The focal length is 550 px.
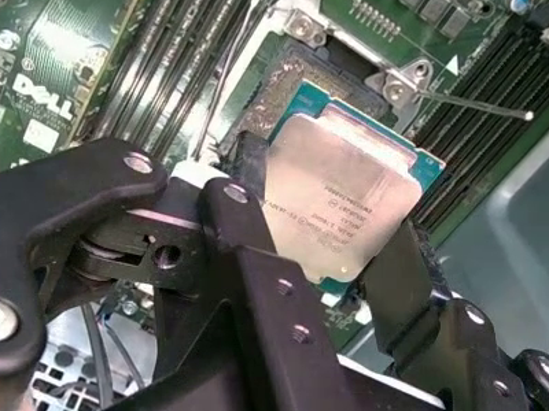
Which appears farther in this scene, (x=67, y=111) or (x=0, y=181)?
(x=67, y=111)

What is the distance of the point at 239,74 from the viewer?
0.752 feet

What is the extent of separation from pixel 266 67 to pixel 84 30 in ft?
0.246

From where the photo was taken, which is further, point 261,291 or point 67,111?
point 67,111

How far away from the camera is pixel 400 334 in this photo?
0.423 feet

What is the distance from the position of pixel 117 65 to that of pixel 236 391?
18.8cm

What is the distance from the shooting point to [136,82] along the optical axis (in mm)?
230

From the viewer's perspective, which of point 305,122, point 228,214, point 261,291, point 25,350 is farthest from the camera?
point 305,122

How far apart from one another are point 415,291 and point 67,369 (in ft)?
0.838

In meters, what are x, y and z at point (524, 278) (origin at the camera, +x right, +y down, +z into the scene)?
(0.097, 0.028, 0.206)

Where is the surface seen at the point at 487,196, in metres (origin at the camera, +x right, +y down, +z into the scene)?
(0.099, -0.004, 0.252)

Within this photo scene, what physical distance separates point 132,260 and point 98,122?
149mm

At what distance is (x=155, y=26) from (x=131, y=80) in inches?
0.97

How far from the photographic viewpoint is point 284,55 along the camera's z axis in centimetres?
22.3

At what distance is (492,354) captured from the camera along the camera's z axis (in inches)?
4.20

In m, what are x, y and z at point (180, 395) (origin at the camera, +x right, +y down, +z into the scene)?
(-0.012, 0.024, 0.066)

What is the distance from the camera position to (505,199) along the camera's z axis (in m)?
0.245

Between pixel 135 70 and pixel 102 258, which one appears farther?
pixel 135 70

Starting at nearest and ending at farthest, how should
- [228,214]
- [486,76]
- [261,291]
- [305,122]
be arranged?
[261,291] → [228,214] → [305,122] → [486,76]

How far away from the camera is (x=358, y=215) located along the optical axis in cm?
14.9

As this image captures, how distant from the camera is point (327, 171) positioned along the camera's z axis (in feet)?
0.469

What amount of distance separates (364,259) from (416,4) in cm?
11.2

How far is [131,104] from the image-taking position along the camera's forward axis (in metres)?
0.234
